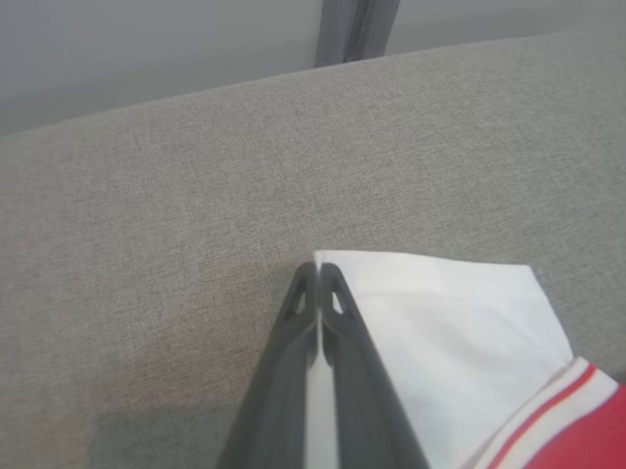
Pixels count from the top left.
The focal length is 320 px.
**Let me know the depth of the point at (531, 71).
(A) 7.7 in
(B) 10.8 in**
A

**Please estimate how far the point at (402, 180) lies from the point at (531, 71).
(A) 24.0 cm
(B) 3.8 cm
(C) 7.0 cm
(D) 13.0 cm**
D

